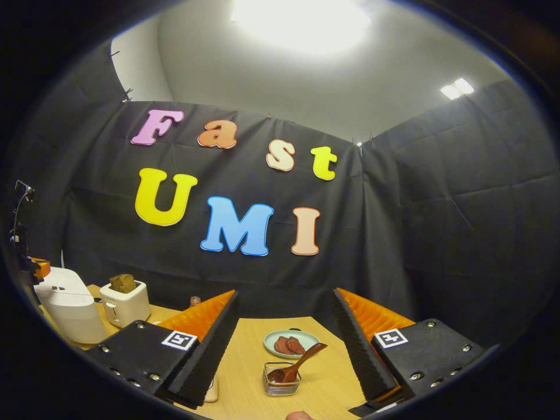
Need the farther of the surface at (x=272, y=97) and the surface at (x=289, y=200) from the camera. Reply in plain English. The farther one is the surface at (x=272, y=97).
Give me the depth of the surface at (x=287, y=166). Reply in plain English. Looks like 1.137m.
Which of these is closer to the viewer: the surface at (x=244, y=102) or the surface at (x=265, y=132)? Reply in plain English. Closer: the surface at (x=265, y=132)
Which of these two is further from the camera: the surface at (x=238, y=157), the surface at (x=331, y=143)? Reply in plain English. My answer is the surface at (x=331, y=143).
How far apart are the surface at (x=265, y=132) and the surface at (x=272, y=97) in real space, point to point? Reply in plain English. They're about 1.638m apart.
